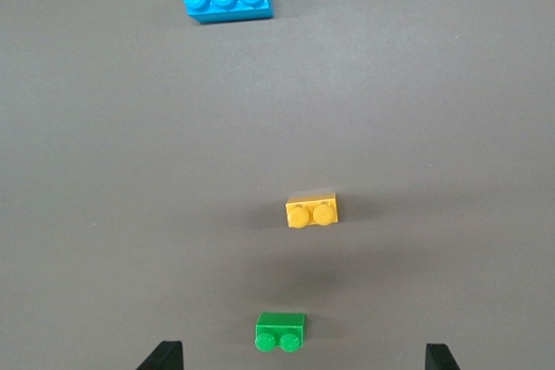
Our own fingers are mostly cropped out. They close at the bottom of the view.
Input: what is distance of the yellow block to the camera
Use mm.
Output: 518 millimeters.
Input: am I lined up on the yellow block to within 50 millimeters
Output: Yes.
